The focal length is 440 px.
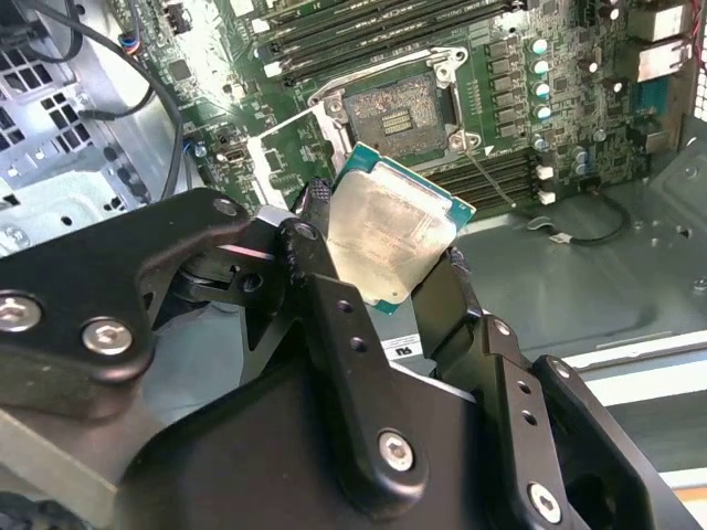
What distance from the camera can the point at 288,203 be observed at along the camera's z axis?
12.81 inches

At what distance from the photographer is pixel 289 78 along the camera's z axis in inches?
10.59

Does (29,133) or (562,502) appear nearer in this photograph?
(562,502)

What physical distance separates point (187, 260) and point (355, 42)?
0.212 m

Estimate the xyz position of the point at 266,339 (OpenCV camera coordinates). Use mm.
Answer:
(-19, 17, 99)

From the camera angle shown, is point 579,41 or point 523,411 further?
point 579,41

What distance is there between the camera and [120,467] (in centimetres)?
5.6

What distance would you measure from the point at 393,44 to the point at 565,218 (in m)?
0.165

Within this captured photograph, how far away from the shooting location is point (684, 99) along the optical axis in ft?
0.821

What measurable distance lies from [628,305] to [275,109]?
0.238m

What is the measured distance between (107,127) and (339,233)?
24.9cm

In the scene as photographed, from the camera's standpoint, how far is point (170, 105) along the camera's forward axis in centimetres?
27.5

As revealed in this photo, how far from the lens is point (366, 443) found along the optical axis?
6.0cm

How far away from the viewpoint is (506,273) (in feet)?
0.933

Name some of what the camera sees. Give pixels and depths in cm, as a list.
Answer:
- cpu [392,236]: 14.4 cm

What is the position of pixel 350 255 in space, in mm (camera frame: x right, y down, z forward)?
(0, -3, 148)

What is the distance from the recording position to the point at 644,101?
0.274 metres

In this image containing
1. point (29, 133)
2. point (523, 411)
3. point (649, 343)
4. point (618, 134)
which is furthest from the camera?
point (618, 134)
